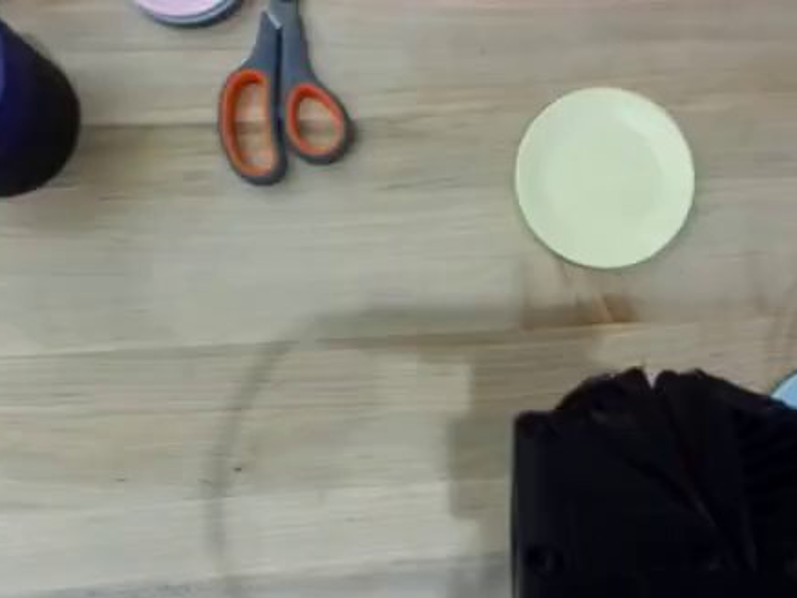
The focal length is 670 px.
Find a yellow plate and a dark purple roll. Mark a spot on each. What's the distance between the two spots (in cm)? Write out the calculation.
Yellow plate: pixel (604, 158), depth ≈ 42.8 cm
Dark purple roll: pixel (6, 149), depth ≈ 35.6 cm
Difference across the image ≈ 33.1 cm
Depth difference = 42.8 - 35.6 = 7.2 cm
Straight-line distance = √(difference across the image² + depth difference²) = √(33.1² + 7.2²) = 33.9 cm
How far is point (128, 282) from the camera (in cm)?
40.3
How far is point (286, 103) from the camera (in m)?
0.405
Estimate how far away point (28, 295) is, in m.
0.398
